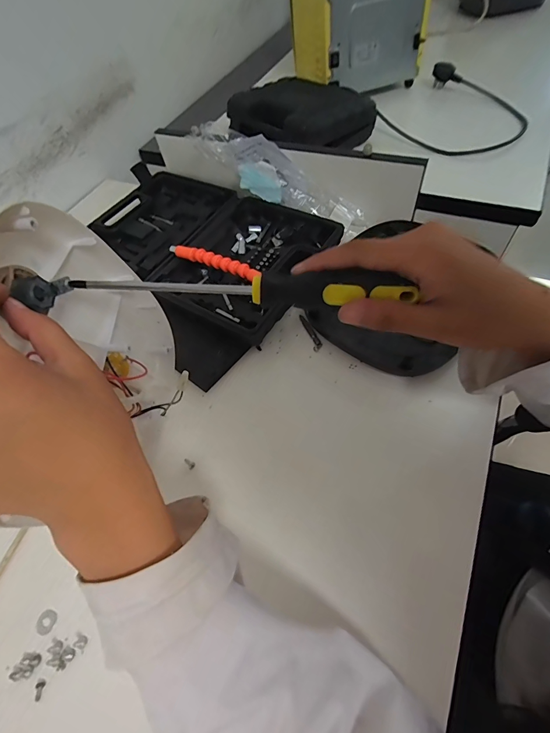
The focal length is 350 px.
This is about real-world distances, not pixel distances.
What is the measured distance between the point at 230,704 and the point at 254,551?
125mm

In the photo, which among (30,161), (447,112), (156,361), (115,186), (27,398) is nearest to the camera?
(27,398)

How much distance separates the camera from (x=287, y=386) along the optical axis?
359 mm

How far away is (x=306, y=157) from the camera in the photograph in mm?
453

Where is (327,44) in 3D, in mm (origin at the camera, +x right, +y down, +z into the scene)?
(91, -559, 604)

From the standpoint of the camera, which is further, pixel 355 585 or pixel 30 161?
pixel 30 161

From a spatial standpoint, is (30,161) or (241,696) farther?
(30,161)

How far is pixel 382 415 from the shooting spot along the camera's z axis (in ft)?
1.116

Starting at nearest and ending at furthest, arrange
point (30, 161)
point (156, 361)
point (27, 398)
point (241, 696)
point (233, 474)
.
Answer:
point (27, 398) → point (241, 696) → point (233, 474) → point (156, 361) → point (30, 161)

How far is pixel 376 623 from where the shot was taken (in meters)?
0.260

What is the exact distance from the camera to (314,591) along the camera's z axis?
271 mm

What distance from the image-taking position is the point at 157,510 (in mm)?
173

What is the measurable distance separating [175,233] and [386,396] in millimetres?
371

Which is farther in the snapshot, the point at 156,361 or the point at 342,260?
the point at 156,361

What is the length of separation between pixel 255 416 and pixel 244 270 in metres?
0.168

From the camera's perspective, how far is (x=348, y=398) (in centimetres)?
34.9

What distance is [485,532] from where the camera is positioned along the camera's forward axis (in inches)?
16.90

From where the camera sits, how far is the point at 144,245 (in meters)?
0.491

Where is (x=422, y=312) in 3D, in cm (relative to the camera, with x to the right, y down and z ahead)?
(8.3, -3.1, 19.5)

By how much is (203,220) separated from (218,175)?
0.222 ft

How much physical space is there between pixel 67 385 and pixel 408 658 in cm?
28.8

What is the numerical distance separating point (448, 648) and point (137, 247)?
54.2 cm

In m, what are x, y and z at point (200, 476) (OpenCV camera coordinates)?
(-0.070, 0.104, 0.328)
